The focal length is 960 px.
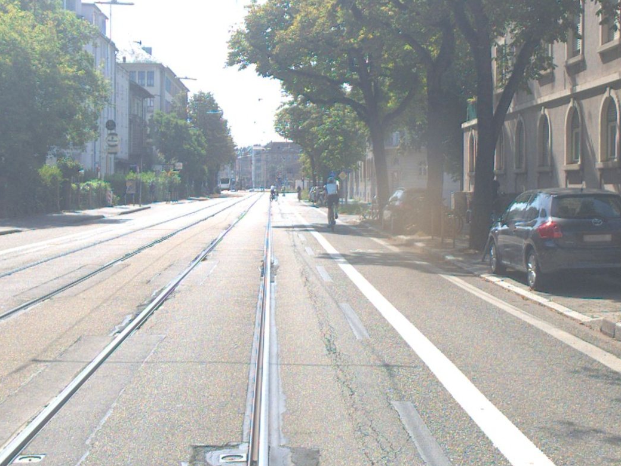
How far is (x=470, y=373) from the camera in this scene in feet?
26.9

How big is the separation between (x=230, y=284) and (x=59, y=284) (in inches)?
106

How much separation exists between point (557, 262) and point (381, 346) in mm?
6097

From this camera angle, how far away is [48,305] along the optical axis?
12259 mm

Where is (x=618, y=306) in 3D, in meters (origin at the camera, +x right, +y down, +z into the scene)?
(4.04, 0.91, 12.75)

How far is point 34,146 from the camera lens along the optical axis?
4283 centimetres

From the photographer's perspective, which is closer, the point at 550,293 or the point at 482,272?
the point at 550,293

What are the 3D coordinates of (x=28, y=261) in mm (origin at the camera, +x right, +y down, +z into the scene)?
(-5737, 555, 19678)

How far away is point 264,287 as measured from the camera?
14755mm

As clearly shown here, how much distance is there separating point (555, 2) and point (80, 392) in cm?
1653

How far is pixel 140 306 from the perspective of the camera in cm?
1244

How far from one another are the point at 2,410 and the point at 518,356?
4.83 meters

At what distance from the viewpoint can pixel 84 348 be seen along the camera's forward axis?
9.06 meters

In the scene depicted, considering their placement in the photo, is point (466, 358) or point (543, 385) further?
point (466, 358)

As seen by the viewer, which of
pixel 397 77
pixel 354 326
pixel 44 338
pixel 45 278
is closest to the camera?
pixel 44 338

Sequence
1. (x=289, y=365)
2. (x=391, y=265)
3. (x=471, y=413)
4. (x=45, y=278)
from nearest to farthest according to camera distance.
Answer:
(x=471, y=413) < (x=289, y=365) < (x=45, y=278) < (x=391, y=265)

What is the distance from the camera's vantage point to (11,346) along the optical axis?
9210 mm

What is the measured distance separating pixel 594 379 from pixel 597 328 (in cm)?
324

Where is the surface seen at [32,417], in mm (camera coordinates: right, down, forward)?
(-1827, 1154, 6394)

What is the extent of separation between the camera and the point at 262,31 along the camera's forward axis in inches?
1554

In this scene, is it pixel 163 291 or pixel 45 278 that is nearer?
pixel 163 291

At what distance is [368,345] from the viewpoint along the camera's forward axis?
9.46 m

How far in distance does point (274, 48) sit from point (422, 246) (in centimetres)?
1743
